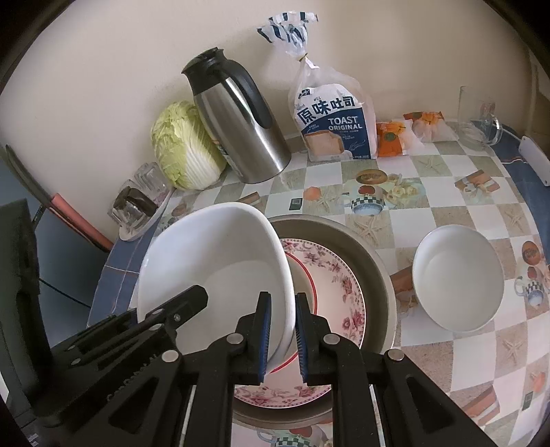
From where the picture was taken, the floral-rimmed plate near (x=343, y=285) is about twenty centimetres away.
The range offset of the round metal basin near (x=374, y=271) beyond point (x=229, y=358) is twelve centimetres.
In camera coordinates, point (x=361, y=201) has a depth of thirty centimetres.
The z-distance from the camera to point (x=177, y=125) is thirty-three centimetres.
